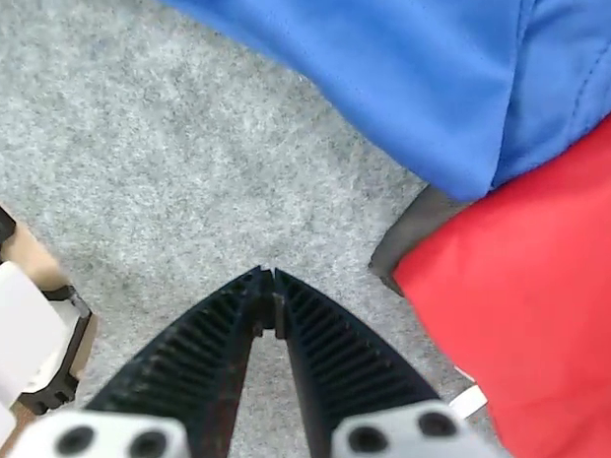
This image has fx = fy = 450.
Is the spot at (107, 428) at less than 1.3 inches from the camera? True or false?
False.
Is the spot at (440, 40) at less than 3 inches from the camera? True or false?
False.
Is the spot at (39, 92) at less than 14 inches from the camera? True or false?
True.
Is the spot at (571, 54) at less than 3.4 inches from the camera? True or false?
False.
Is the spot at (228, 46) at less than 4 inches from the camera? True or false?
False.
Is the spot at (200, 196) at less than 4 inches from the camera? True or false?
False.
How far does the spot at (156, 30) sit from the spot at (228, 46) (inches)? No need to be exact.
1
